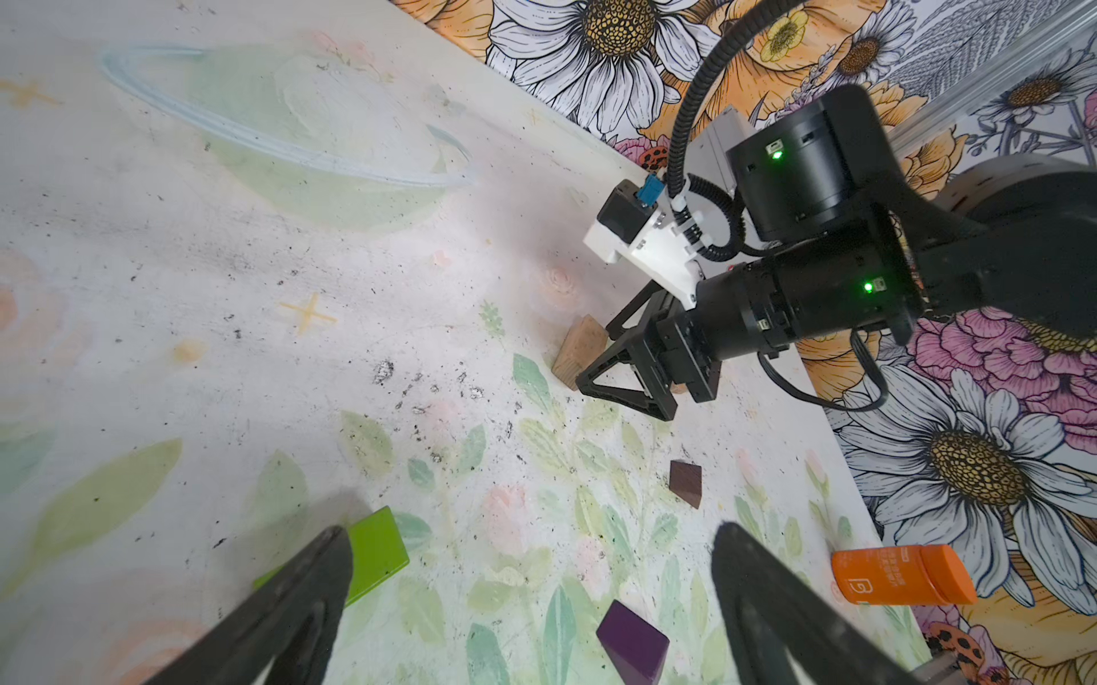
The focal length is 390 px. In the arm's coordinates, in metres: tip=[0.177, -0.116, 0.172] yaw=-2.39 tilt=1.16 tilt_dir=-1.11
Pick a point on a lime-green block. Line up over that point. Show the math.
Lime-green block: at (379, 552)
Where the gripper would land: (378, 584)
Gap right in the picture ≈ -0.003 m
Gap up in the picture ≈ 0.013 m
Picture right, in the arm's axes = (cos(yaw), sin(yaw)) = (cos(-2.39), sin(-2.39)) = (-0.731, -0.683)
Picture up, in the arm's axes = (-sin(yaw), cos(yaw)) = (0.683, -0.731)
Move = gap right × picture right + gap up × picture up = -0.003 × (-0.731, -0.683) + 0.013 × (0.683, -0.731) = (0.011, -0.007) m
Target = tip + move = (0.177, -0.116) + (0.011, -0.007) = (0.188, -0.123) m
Length of the move = √(0.011² + (-0.007)²) = 0.013 m
Lined up to begin with (within 0.02 m)? 0.013 < 0.02, so yes
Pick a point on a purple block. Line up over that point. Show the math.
Purple block: at (634, 643)
Where the gripper would land: (378, 584)
Gap right in the picture ≈ 0.179 m
Gap up in the picture ≈ -0.027 m
Picture right, in the arm's axes = (cos(yaw), sin(yaw)) = (cos(-2.39), sin(-2.39)) = (-0.731, -0.683)
Picture up, in the arm's axes = (-sin(yaw), cos(yaw)) = (0.683, -0.731)
Move = gap right × picture right + gap up × picture up = 0.179 × (-0.731, -0.683) + (-0.027) × (0.683, -0.731) = (-0.149, -0.103) m
Target = tip + move = (0.177, -0.116) + (-0.149, -0.103) = (0.028, -0.219) m
Length of the move = √((-0.149)² + (-0.103)²) = 0.181 m
Lined up to begin with (within 0.02 m)? 0.181 ≥ 0.02, so no
